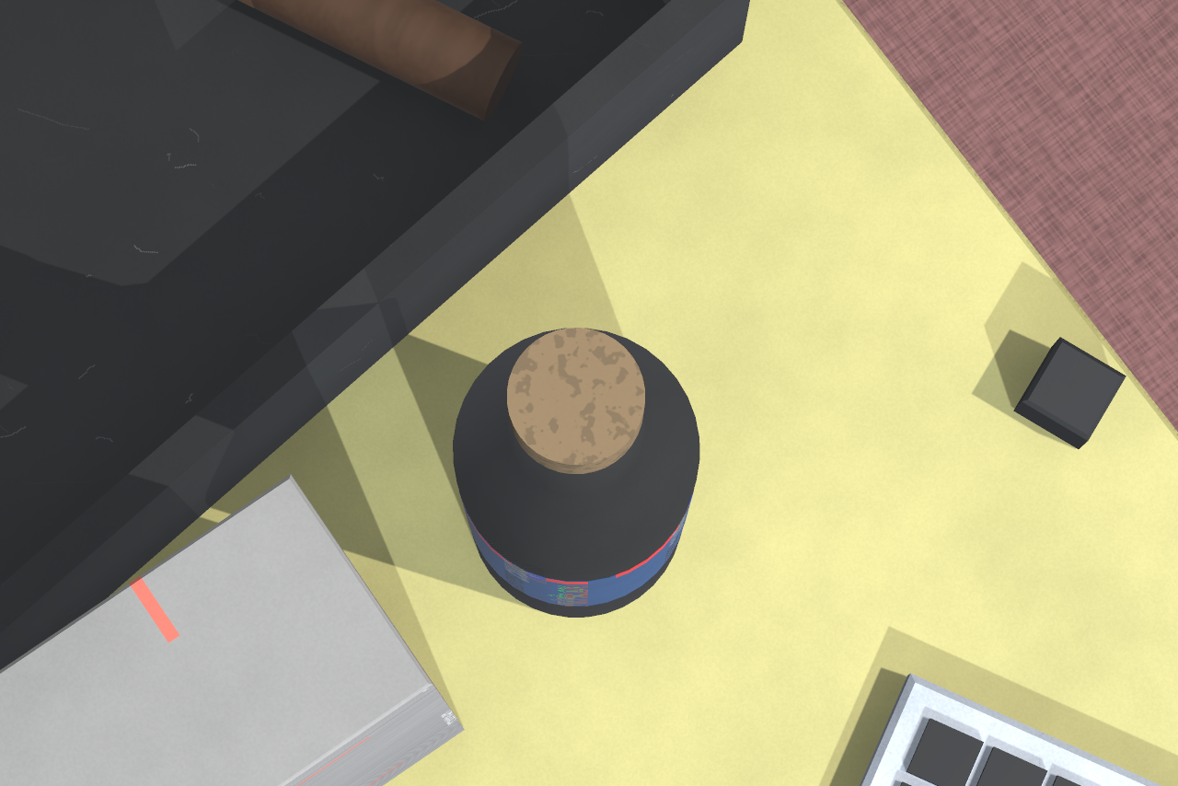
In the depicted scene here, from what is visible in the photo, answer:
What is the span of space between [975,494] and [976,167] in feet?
3.148

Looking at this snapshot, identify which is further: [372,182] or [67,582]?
[372,182]

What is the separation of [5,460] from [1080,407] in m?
0.300

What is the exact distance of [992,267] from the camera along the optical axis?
1001mm

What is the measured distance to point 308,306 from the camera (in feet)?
3.268

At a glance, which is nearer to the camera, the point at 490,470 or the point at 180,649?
the point at 180,649

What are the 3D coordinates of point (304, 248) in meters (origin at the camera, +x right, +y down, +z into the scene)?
(-0.081, -0.041, 0.998)

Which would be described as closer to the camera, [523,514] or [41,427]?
[523,514]

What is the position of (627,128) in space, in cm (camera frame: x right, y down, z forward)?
(1.1, -7.4, 98.6)

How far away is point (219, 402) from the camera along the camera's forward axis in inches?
36.20

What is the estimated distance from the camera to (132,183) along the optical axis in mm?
1001

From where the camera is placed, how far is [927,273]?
100.1 cm

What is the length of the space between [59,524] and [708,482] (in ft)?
0.598

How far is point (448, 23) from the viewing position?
0.983 metres

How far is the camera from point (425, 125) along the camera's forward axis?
1.004 metres

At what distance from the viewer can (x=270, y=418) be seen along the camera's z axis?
0.945m

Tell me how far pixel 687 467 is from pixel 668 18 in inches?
5.76
